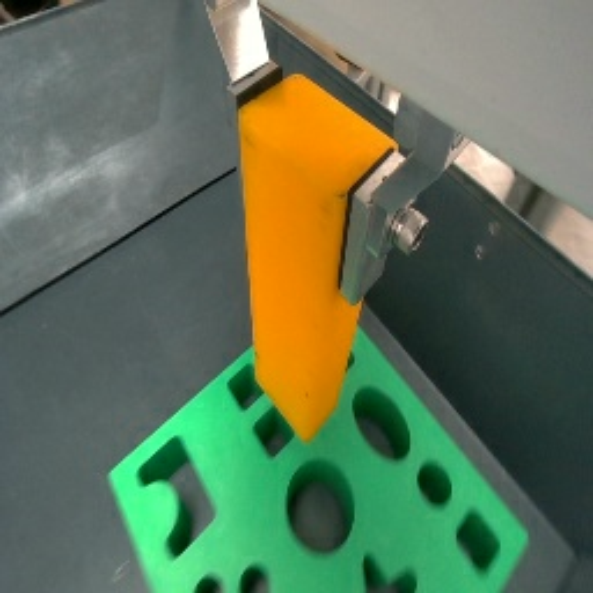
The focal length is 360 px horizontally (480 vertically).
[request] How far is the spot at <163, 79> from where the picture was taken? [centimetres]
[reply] ~47.6 cm
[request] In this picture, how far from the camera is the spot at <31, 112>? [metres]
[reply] ~0.414 m
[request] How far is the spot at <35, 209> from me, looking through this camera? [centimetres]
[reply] ~41.6 cm
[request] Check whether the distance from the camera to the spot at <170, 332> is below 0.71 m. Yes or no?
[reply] Yes
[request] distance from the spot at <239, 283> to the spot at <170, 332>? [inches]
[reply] ~3.5 in
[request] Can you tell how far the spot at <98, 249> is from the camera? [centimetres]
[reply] ~44.4 cm
